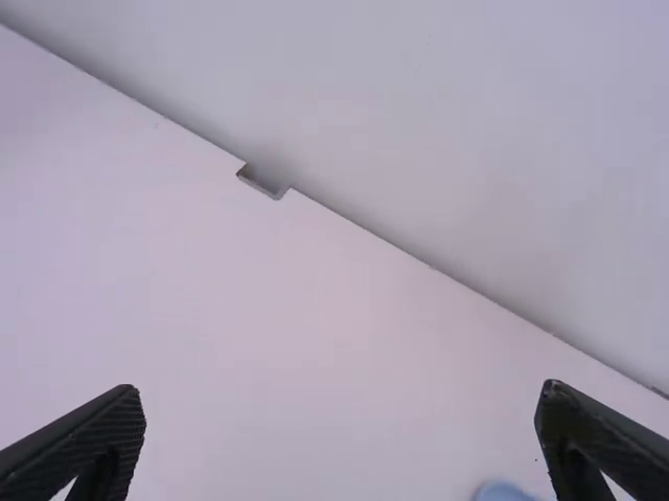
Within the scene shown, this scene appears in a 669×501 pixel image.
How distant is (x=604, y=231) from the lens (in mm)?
405

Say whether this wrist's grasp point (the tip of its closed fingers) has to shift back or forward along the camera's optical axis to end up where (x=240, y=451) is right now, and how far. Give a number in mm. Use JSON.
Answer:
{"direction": "forward", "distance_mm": 247}

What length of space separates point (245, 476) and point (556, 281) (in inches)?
15.23

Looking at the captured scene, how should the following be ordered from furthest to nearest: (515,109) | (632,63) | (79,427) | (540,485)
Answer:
1. (540,485)
2. (515,109)
3. (632,63)
4. (79,427)

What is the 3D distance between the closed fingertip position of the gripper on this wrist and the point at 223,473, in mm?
289

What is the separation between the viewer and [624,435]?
0.066 m

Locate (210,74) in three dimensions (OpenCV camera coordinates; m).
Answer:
(-0.151, -0.218, 0.490)

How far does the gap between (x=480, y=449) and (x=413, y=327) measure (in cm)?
13.7

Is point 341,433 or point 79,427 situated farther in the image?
point 341,433

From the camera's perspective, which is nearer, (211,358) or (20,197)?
(211,358)

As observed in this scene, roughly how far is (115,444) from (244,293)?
1.130 feet

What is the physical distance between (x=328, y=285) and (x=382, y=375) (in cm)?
11.3

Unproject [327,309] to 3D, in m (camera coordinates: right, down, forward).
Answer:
(-0.009, 0.058, 0.442)

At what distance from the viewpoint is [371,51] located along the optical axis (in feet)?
1.280

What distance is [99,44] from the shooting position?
535 mm

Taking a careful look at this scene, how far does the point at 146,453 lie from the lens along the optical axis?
1.057 ft

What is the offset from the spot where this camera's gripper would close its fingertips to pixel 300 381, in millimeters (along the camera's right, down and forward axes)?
(-34, 85, 294)

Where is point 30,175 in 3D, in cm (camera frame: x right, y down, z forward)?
(-32.6, -8.5, 43.3)

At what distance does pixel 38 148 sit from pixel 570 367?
26.23 inches

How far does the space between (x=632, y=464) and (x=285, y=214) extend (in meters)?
0.457

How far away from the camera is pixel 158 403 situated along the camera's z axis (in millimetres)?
345

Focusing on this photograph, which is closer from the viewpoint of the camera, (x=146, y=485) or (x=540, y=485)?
(x=146, y=485)

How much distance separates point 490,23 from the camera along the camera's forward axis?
333 millimetres

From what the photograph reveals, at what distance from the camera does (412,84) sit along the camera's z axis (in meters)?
0.393

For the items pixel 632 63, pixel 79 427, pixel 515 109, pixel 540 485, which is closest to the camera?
pixel 79 427

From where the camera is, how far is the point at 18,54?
0.529m

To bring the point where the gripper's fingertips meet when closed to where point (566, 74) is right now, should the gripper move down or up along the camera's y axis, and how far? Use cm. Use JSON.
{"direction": "up", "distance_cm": 18.3}
